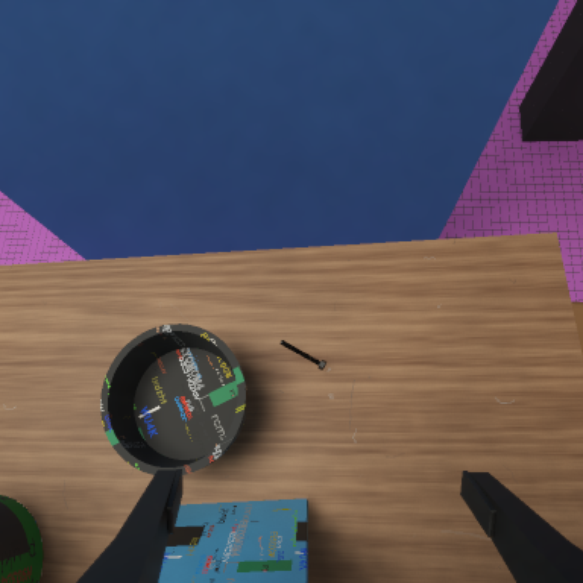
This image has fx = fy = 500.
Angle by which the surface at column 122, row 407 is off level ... 82°
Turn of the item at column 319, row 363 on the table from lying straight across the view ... 30°
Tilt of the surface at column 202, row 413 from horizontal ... 0°
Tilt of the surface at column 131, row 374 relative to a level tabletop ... 82°
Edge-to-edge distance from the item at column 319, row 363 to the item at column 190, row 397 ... 26 mm
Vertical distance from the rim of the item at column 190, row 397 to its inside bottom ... 26 mm
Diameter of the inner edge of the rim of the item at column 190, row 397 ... 65 mm
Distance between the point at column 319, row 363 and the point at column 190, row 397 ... 71 mm
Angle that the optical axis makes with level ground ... 71°
